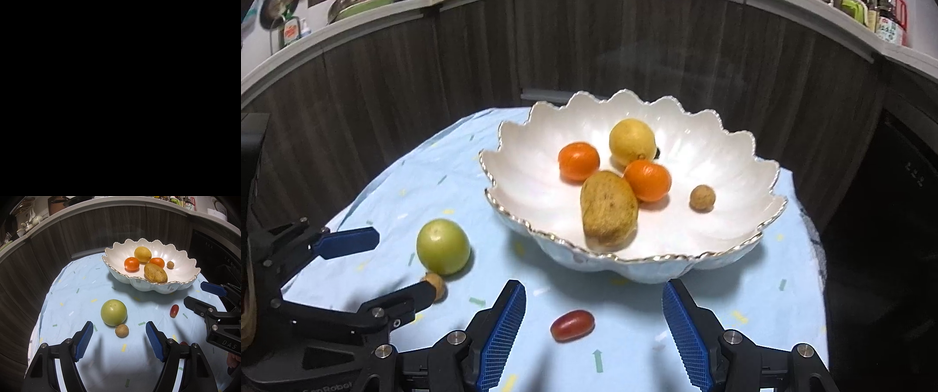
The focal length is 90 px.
<question>what depth is the green round fruit near <113, 312> at
(Unit: cm)</question>
<answer>14.6</answer>
<question>Is the surface at <69, 344> further away from the camera than the pale blue cloth near <78, 301>?</question>
<answer>no</answer>
<question>Camera distance of the small brown round fruit near <122, 331>? (Unit: cm)</question>
<answer>14.4</answer>
<question>If I'm looking through this camera, how far away is the surface at <65, 352>? (Unit: cm)</question>
<answer>5.5</answer>
